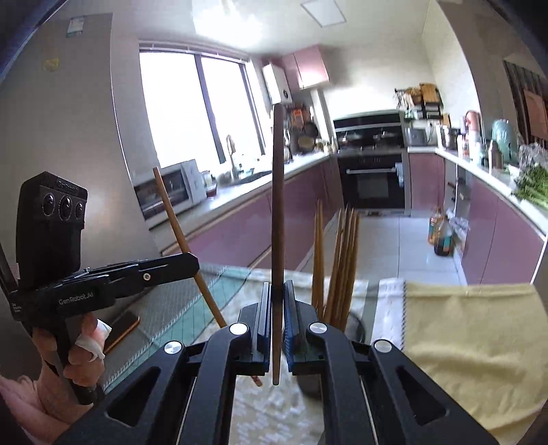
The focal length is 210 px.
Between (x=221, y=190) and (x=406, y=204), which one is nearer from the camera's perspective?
(x=221, y=190)

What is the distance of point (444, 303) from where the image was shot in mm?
252

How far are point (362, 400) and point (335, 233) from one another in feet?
7.229

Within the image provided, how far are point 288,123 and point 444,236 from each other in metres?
2.200

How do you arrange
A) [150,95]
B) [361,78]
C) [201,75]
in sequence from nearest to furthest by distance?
[150,95]
[201,75]
[361,78]

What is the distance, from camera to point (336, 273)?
0.715 feet

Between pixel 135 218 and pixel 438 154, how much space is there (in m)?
2.430

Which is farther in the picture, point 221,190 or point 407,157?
point 407,157

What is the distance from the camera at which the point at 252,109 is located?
215.5 centimetres

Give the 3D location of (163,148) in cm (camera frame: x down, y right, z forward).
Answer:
(-65.4, -82.2, 129.4)

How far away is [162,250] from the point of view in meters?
0.688

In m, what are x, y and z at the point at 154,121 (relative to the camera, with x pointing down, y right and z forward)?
(-0.849, -0.888, 1.182)

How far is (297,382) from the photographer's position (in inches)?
9.04

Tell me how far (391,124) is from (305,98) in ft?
4.003

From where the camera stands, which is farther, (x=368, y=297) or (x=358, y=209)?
(x=358, y=209)

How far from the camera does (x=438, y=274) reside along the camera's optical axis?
47.37 inches

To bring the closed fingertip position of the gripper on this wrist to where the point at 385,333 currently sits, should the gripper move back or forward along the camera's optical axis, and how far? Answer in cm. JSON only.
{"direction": "forward", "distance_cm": 13.0}

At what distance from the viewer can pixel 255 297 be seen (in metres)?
0.419

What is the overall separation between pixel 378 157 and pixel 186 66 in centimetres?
215.0

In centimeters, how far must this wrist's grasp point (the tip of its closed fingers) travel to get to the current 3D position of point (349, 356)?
7.3

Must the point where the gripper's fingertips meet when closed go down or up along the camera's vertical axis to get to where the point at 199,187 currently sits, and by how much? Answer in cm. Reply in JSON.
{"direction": "up", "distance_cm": 30.0}

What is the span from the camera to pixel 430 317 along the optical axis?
0.246 m

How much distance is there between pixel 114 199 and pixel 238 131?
186.8cm

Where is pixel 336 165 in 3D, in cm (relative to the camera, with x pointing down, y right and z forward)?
(-82.0, 71.1, 226.5)

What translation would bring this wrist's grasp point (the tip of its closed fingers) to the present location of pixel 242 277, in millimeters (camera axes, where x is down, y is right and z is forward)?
(61, -80, 362)

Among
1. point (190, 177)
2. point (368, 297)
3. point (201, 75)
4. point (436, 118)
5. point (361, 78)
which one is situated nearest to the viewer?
point (368, 297)

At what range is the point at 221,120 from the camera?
5.864 ft
